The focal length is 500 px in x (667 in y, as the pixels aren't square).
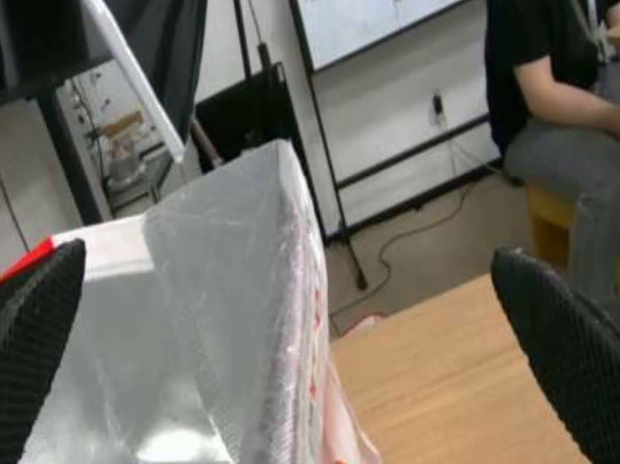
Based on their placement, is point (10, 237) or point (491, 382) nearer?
point (491, 382)

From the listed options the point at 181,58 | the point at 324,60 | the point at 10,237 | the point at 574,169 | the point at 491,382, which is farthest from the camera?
the point at 324,60

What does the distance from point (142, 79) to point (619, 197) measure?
3.936ft

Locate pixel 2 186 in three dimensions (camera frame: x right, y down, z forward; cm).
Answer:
(-65.1, -7.2, 97.2)

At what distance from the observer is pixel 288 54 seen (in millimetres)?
2462

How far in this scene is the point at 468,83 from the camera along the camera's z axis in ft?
9.067

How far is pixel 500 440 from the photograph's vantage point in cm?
47.6

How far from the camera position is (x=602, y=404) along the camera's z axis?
9.6 centimetres

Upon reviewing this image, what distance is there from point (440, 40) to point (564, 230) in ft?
3.931

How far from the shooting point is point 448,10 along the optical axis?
2.413 metres

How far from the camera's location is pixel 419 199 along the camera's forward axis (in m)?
2.875

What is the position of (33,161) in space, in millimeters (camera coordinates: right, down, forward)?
(-660, -127, 1104)

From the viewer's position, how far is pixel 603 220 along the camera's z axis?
4.561 ft

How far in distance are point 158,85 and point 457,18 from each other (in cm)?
198.9

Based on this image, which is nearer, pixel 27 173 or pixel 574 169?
pixel 27 173

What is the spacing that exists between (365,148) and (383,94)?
0.232m

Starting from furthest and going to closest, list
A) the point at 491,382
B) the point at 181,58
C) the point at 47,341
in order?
the point at 181,58 > the point at 491,382 > the point at 47,341

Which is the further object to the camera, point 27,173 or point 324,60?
point 324,60

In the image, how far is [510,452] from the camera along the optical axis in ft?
1.516

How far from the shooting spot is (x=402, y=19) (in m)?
2.369

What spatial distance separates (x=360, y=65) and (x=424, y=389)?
2.231 m

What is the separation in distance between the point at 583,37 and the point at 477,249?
0.931 m

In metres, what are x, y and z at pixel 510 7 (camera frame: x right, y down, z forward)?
(0.568, -0.483, 1.502)
